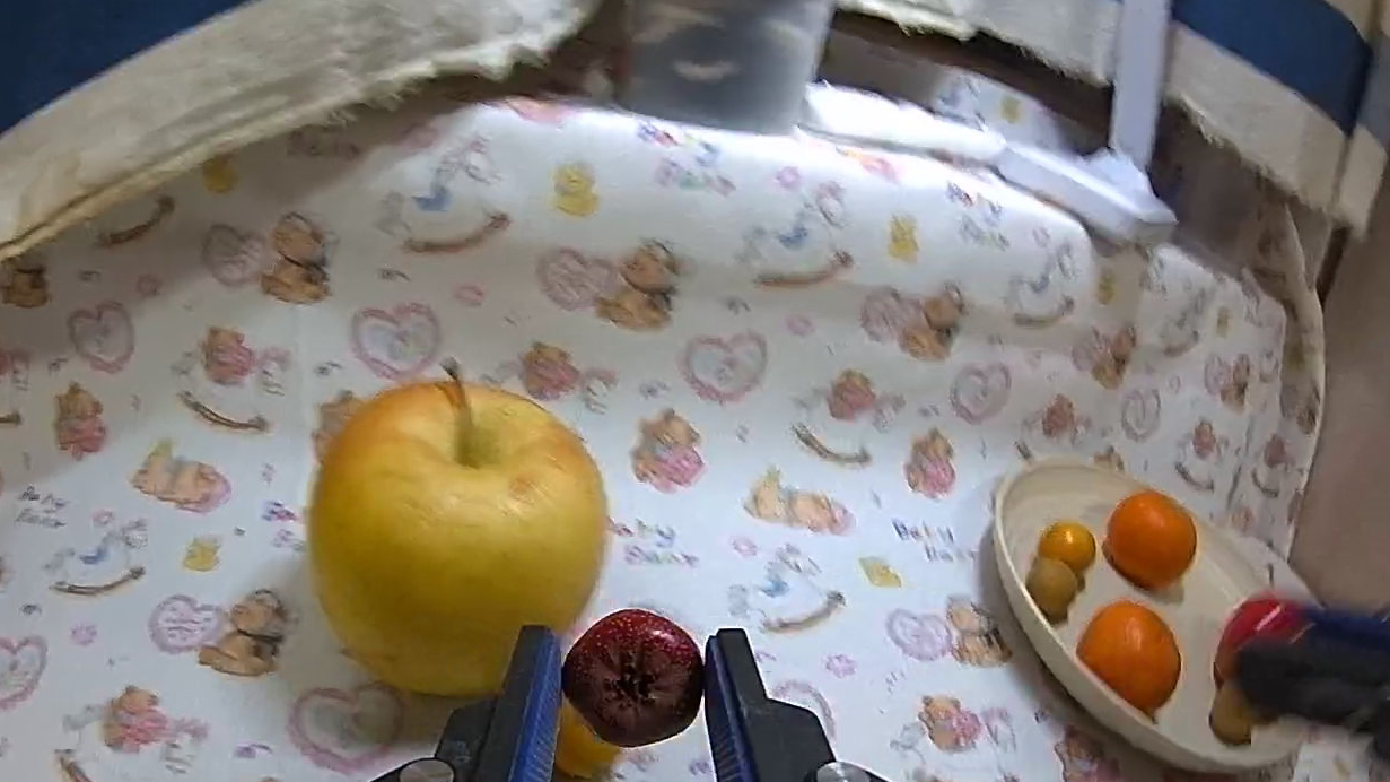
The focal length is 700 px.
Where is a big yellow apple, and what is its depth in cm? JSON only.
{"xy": [457, 537], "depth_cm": 16.1}
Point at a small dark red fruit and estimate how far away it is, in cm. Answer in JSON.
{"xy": [632, 676], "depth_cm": 12.1}
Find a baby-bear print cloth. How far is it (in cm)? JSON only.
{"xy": [853, 347], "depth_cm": 28.2}
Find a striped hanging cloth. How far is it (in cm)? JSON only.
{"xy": [198, 8], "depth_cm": 14.3}
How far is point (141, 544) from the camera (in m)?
0.221
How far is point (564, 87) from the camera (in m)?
0.264
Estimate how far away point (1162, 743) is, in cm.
17.0
